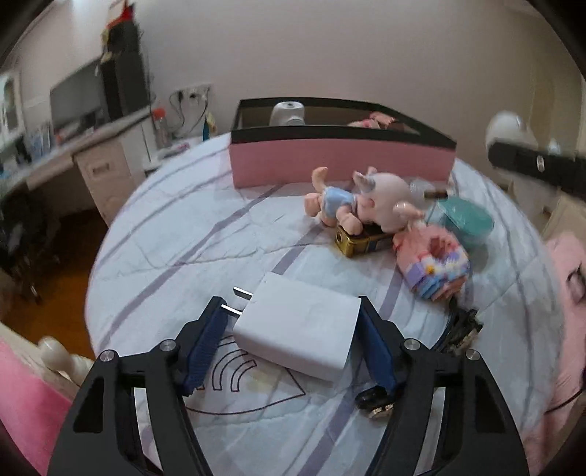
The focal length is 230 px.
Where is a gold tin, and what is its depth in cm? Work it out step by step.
Position in the image: (363, 241)
Endpoints: (363, 226), (364, 254)
Apparent span = √((364 - 363)² + (254 - 226)²) = 28 px
Real span ≈ 1.9 cm
Distance = focal length × real span / apparent span = 230 × 1.9 / 28 = 15.6 cm
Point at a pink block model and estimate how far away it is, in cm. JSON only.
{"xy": [436, 263], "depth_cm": 11.2}
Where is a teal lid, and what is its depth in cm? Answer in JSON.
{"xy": [465, 219], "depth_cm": 13.3}
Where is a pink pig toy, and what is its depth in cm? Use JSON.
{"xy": [381, 201], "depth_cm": 12.8}
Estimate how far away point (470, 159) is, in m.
1.63
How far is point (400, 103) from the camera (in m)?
1.26
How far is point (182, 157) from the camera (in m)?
0.29
